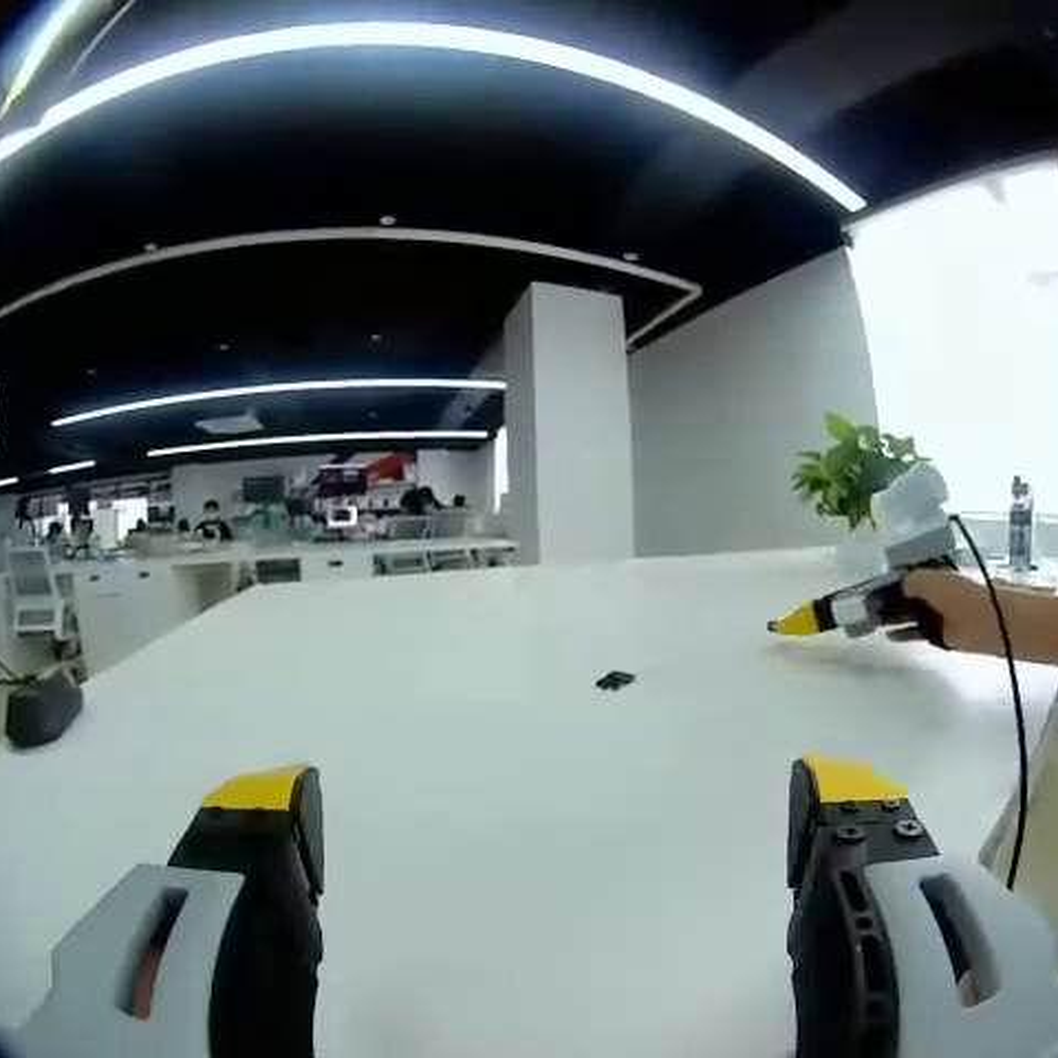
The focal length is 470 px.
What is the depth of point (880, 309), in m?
1.890
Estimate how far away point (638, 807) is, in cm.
19.1
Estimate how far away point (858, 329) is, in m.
2.027
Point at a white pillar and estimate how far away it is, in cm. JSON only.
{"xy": [567, 342], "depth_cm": 353.5}
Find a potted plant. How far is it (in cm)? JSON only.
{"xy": [836, 479], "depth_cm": 92.9}
